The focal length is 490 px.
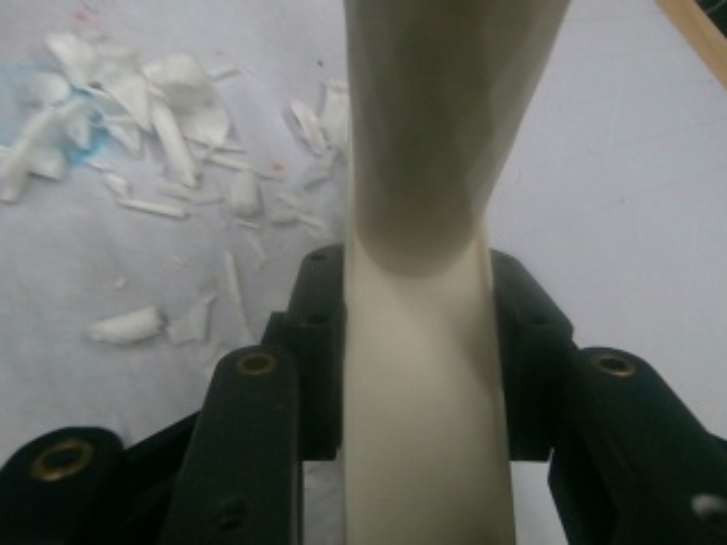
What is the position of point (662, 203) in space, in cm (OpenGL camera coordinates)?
(15.5, 3.6, -25.4)

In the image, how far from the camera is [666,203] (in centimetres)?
25.5

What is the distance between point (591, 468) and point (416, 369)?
0.031 meters

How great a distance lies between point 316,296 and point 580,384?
4.6 centimetres

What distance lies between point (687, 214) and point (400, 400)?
244mm

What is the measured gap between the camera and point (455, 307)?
9.1 centimetres

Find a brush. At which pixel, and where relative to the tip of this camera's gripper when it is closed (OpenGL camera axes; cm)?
[430, 341], offset (0.2, -0.4, 2.5)

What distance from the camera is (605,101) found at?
276mm

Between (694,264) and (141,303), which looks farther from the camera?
(694,264)

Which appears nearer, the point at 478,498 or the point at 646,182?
the point at 478,498

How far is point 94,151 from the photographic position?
0.565 ft

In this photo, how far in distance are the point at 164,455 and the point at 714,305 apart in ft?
0.839

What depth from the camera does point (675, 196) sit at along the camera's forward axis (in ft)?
0.852

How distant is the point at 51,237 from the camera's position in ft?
0.511

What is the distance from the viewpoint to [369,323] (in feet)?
0.295

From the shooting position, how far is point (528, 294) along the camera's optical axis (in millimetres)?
90

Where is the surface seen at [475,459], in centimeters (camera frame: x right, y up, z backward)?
(1.8, -2.9, -7.7)

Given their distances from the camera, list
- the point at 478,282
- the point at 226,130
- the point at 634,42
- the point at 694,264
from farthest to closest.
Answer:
1. the point at 634,42
2. the point at 694,264
3. the point at 226,130
4. the point at 478,282
